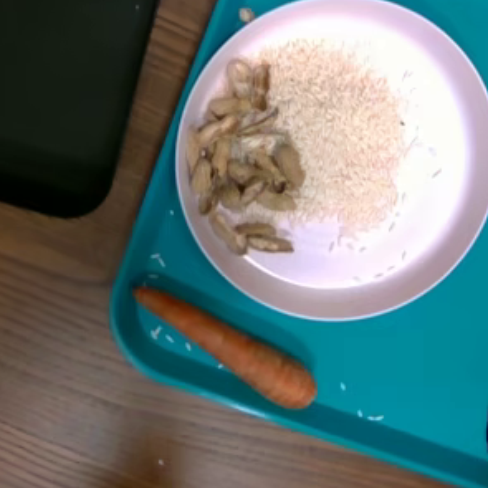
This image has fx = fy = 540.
> Estimate the width of the white round plate seen at <349, 277>: is it above 34 cm?
no
> To bring the carrot to the white round plate seen at <349, 277>, should the robot move it toward the left or the right side of the image?
right
> Vertically in the frame, which direction is the white round plate seen at <349, 277> from the carrot: down or up?
up
